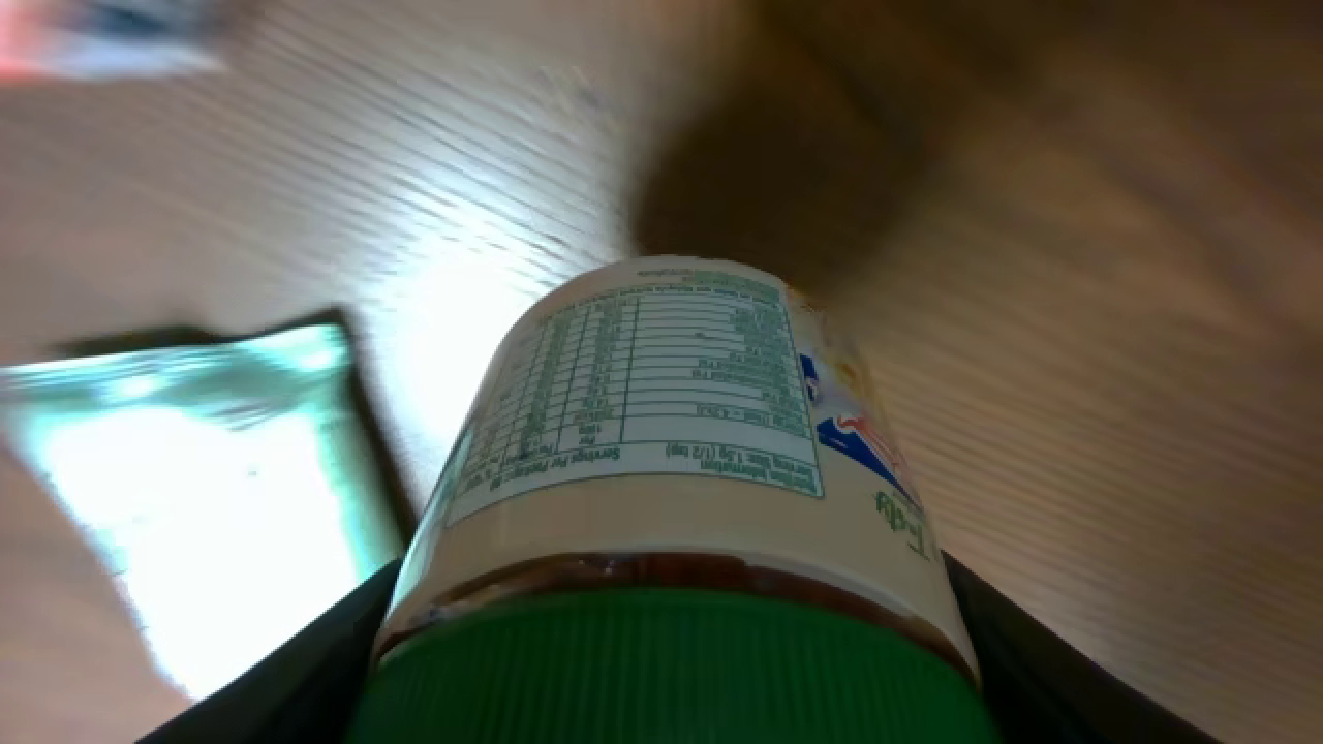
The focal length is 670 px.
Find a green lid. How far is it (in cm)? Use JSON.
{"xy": [612, 664], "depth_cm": 5.1}
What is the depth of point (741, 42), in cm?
13.0
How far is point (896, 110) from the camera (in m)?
0.134
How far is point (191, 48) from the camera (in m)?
0.123
